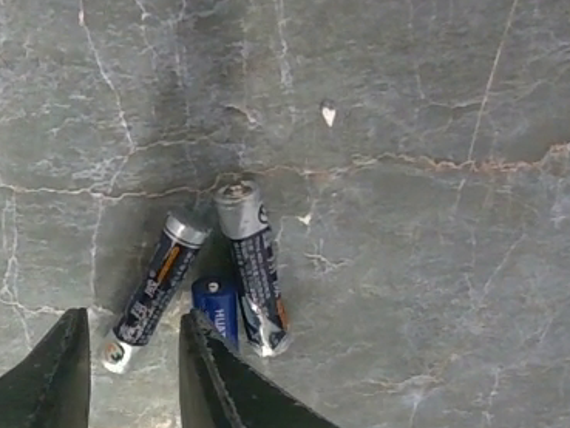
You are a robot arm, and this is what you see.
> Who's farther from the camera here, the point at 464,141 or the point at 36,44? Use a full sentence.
Of the point at 464,141 and the point at 36,44, the camera is farther from the point at 464,141.
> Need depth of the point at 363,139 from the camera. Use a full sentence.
Relative to the camera, the point at 363,139 sits at a depth of 6.0 inches.
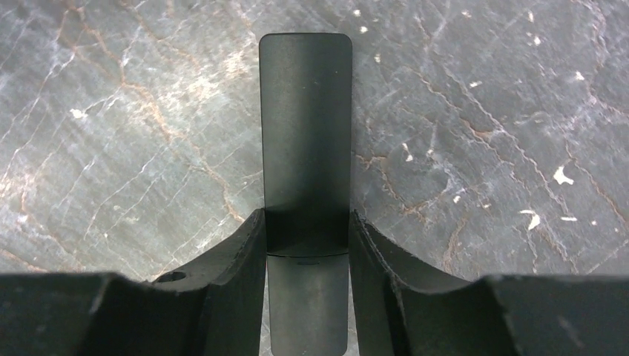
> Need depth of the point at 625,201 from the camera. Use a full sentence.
Relative to the camera, the point at 625,201 sits at a depth of 6.2 inches.
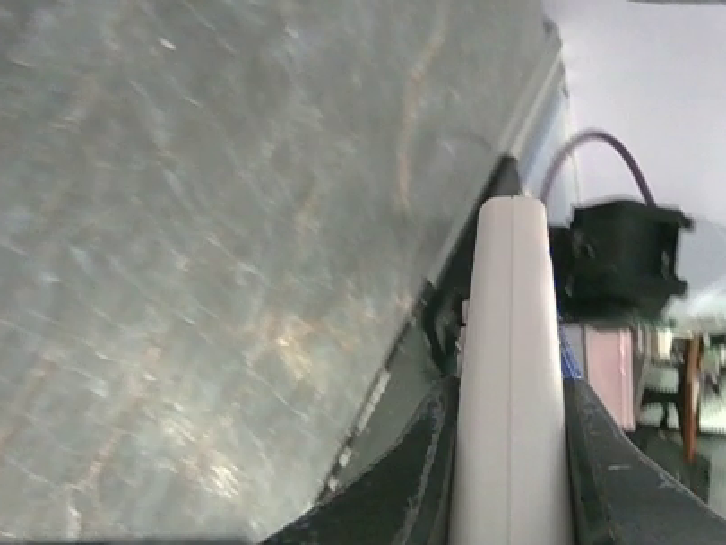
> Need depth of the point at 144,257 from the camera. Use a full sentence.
Relative to the camera, the point at 144,257 sits at a depth of 11.3 inches.
